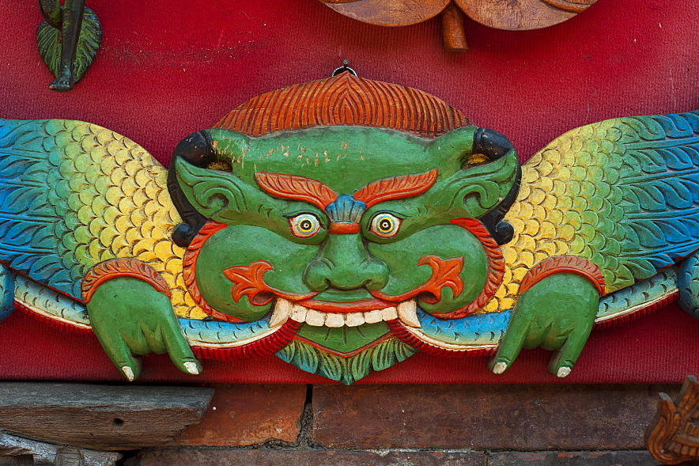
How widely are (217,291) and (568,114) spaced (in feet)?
3.13

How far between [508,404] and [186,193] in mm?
922

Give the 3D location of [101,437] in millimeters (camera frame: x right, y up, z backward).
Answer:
(-564, -466, -1935)

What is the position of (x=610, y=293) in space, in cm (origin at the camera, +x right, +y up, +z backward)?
(60, -14, -196)

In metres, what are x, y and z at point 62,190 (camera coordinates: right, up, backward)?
(-0.65, 0.10, -1.92)

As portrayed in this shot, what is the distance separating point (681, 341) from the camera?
2055mm

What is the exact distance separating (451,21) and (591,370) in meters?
0.89

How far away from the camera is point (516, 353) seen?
1918 mm

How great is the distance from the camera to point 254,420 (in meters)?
2.08

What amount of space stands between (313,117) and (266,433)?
2.55 ft

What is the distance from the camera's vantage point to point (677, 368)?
6.70 feet

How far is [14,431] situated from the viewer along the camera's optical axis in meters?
1.89

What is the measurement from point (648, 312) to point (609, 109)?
1.65 feet

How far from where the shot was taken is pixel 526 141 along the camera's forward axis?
81.6 inches

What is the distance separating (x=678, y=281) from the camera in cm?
196

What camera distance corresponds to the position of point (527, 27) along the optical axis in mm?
2010

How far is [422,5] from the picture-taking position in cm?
200

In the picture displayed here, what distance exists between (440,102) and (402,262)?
15.1 inches
